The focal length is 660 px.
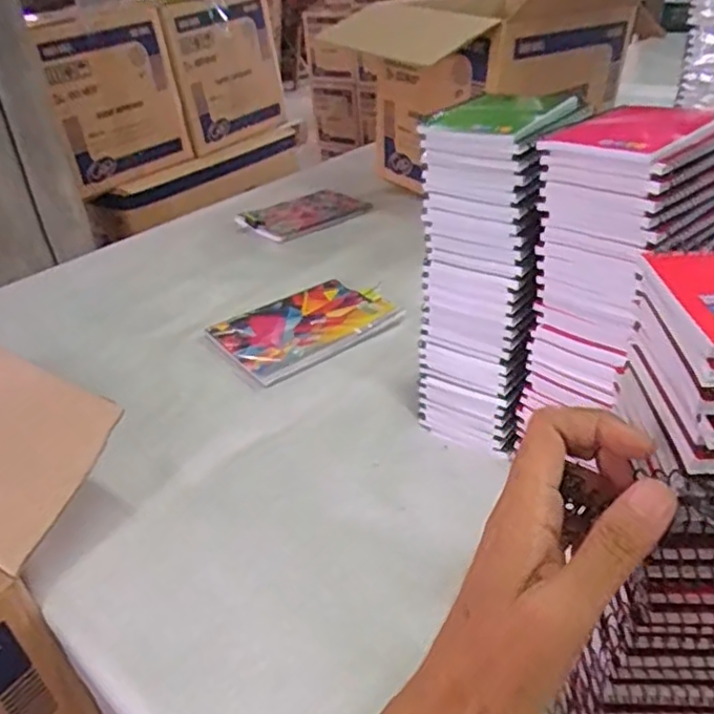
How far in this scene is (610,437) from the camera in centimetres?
26.4

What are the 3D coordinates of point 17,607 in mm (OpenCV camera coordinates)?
(-242, 179, 469)

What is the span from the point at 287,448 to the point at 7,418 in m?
0.238

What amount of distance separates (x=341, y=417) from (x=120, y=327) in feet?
1.109

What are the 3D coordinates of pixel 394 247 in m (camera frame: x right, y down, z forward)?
(0.053, -0.157, 0.944)

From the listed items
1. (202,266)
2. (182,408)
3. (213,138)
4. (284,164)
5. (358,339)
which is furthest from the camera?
(284,164)

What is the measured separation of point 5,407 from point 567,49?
83.8 centimetres

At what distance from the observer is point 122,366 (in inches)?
29.61

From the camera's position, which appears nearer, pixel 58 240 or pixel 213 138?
pixel 58 240

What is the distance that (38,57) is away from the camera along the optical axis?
3.214 feet

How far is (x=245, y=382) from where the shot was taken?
2.355 ft

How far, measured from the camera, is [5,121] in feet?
3.026

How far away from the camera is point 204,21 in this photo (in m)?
1.147

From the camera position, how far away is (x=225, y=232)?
1025mm

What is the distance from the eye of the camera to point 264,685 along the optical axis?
43.5cm

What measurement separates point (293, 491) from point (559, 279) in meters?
0.286

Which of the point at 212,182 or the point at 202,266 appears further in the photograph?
the point at 212,182

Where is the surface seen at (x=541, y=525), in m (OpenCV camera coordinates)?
(0.070, 0.064, 0.248)

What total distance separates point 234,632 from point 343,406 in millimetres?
262

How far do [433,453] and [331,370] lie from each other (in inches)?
6.55

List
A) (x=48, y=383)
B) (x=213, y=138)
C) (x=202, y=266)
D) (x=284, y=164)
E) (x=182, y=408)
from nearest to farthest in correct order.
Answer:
(x=48, y=383) < (x=182, y=408) < (x=202, y=266) < (x=213, y=138) < (x=284, y=164)

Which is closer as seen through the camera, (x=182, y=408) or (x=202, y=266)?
(x=182, y=408)

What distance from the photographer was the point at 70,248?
1056 mm
